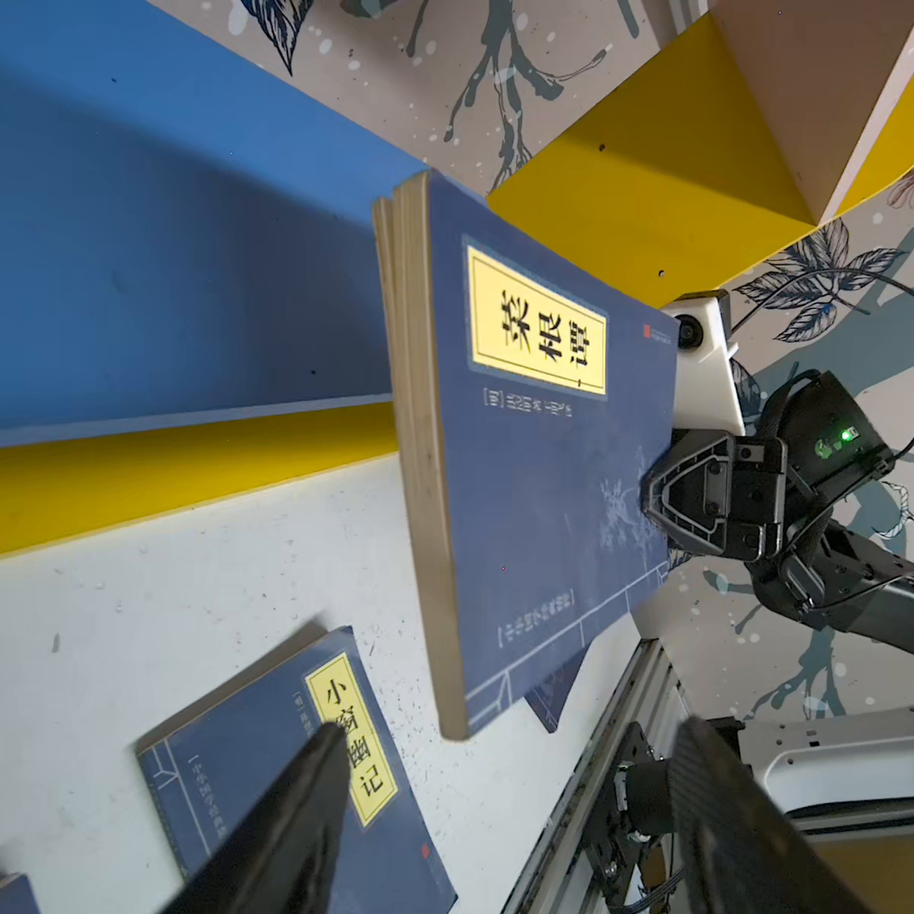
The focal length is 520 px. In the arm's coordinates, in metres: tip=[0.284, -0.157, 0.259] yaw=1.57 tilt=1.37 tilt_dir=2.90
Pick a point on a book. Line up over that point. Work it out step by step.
Book: at (529, 358)
Going straight down, the gripper lands at: (29, 887)
Offset right in the image: about 0.000 m
Offset up in the image: about 0.104 m
Image right, in the arm's axes = (cos(yaw), sin(yaw)) = (cos(1.57), sin(1.57)) = (0.001, 1.000)
Image up, in the arm's axes = (-sin(yaw), cos(yaw)) = (-1.000, 0.001)
Move = offset right * image right + offset up * image up = 0.000 * (0.001, 1.000) + 0.104 * (-1.000, 0.001) = (-0.104, 0.000) m
Target = tip + move = (0.284, -0.157) + (-0.104, 0.000) = (0.180, -0.157) m
Distance to move = sqrt((-0.104)^2 + 0.000^2) = 0.104 m
Lined up before the move (within 0.02 m)? 0.104 >= 0.02, so no
